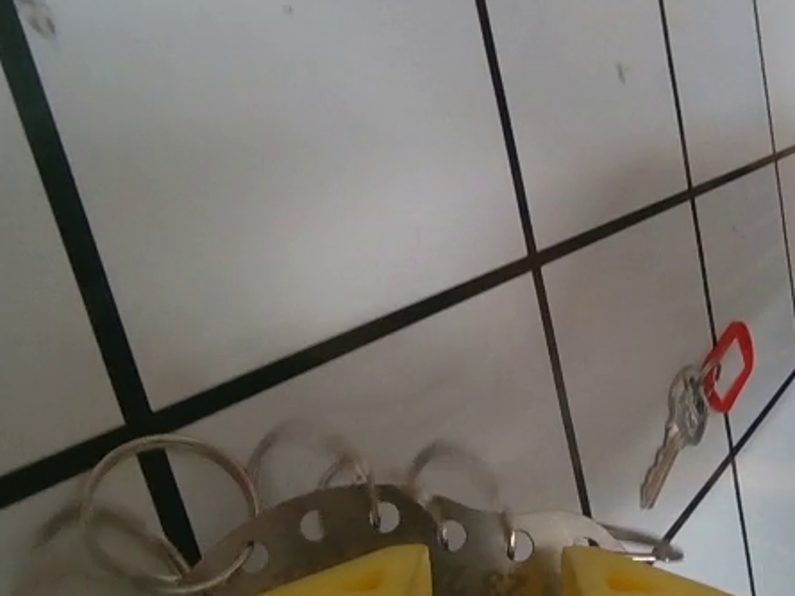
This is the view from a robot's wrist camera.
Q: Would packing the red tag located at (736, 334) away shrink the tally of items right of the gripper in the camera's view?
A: yes
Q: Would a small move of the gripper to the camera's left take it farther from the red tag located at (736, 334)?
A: yes
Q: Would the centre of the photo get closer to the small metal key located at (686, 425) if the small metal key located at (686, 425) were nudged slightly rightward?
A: no
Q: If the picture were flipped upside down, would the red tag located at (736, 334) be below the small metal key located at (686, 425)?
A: yes
